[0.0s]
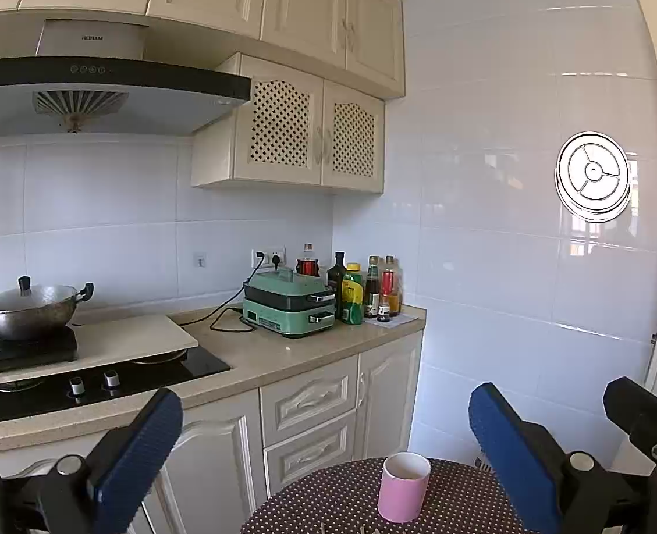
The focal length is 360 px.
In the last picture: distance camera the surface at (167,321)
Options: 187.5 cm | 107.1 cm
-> 107.1 cm
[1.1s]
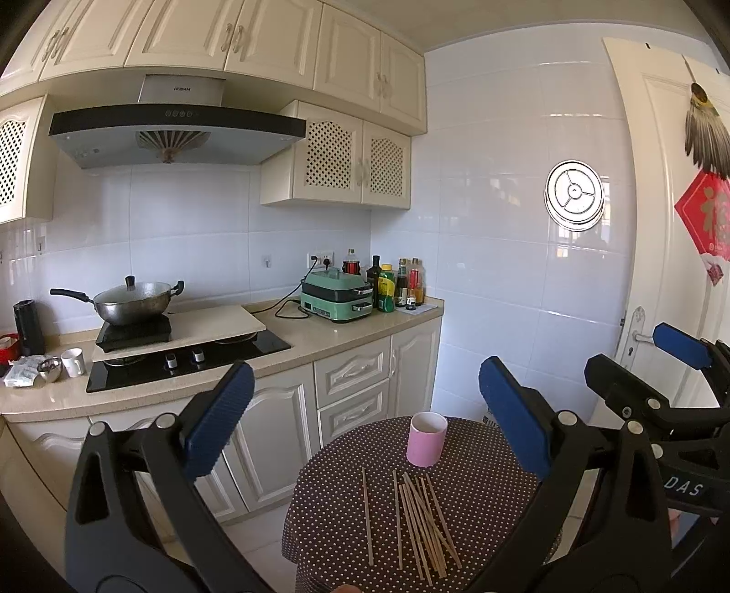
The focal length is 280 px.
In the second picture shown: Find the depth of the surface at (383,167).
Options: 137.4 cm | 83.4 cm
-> 137.4 cm
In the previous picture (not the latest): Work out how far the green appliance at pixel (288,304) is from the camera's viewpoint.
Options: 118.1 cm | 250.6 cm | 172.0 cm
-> 118.1 cm
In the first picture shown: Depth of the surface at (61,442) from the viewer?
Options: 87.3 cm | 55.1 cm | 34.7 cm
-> 55.1 cm
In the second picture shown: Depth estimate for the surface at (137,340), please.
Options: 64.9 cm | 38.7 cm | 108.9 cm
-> 64.9 cm
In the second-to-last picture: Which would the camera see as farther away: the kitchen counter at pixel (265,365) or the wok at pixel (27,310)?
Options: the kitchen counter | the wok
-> the kitchen counter
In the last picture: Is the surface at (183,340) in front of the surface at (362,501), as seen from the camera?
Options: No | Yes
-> No
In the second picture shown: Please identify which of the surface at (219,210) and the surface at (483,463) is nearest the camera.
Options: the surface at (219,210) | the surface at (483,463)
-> the surface at (483,463)
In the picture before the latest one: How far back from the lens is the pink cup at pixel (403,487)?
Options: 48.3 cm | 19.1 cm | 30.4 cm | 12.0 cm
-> 48.3 cm
